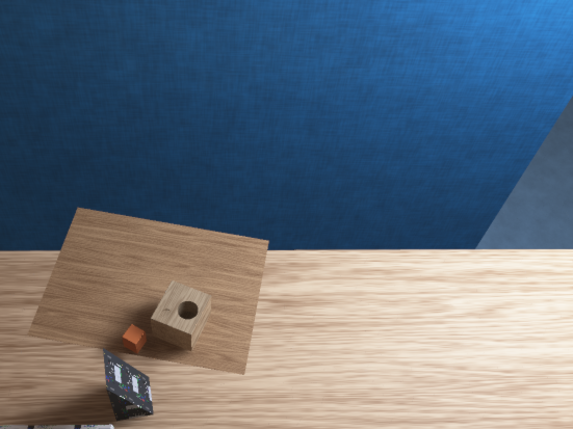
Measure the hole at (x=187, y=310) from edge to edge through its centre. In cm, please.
3.5
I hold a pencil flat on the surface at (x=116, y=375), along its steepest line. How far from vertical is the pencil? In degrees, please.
23
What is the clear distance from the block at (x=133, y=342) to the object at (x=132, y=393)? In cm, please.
4.4
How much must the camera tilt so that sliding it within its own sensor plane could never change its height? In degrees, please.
37
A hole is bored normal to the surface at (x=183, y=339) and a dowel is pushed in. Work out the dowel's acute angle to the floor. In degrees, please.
0
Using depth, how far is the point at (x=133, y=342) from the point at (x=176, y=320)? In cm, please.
7.9
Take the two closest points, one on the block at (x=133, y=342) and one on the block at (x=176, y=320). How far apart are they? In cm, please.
1.4
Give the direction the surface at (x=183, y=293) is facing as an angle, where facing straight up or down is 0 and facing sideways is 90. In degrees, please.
0
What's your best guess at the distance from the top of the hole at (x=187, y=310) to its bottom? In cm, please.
3.9
